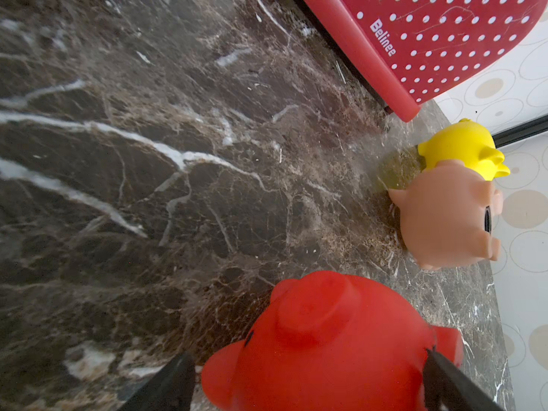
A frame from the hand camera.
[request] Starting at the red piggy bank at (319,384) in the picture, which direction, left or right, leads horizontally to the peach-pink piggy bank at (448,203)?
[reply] Right.
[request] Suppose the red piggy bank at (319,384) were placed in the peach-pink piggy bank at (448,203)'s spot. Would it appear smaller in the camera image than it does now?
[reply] Yes.
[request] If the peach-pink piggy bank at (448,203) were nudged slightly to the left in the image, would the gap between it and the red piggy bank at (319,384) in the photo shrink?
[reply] Yes.
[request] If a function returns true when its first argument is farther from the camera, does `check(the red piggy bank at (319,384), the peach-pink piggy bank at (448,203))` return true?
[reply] No.
